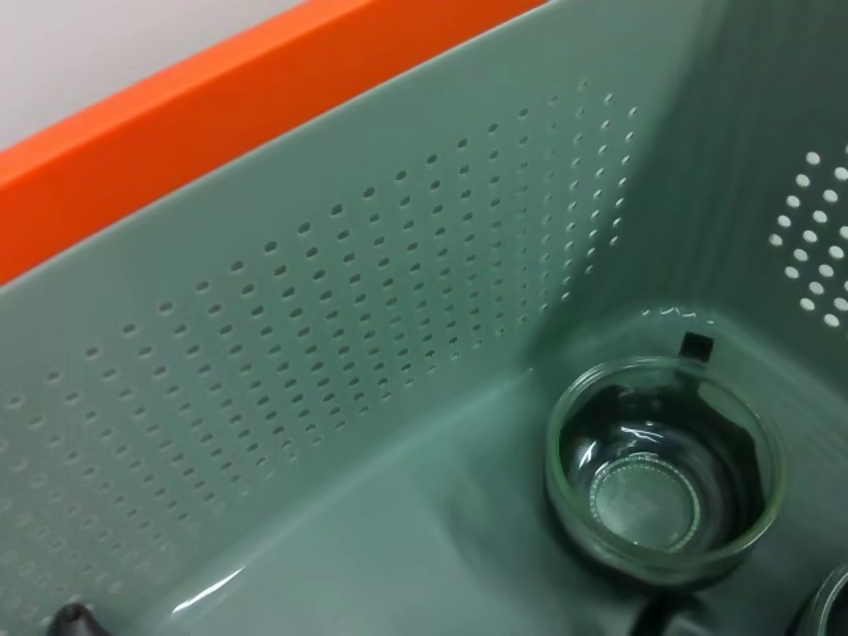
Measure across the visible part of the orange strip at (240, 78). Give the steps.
True span ~ 2.3 cm
Opposite edges: (221, 42), (271, 138)
Span in pixels = sqrt((271 - 221)**2 + (138 - 42)**2) = 108 px
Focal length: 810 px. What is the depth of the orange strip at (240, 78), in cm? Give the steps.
Distance from the camera = focal length * true span / span in pixels = 810 * 2.3 / 108 = 17.2 cm
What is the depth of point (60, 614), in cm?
25.2
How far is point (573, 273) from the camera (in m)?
0.306
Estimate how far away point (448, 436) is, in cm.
32.2
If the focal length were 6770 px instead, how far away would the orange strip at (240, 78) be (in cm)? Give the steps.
Distance from the camera = focal length * true span / span in pixels = 6770 * 2.3 / 108 = 144.2 cm
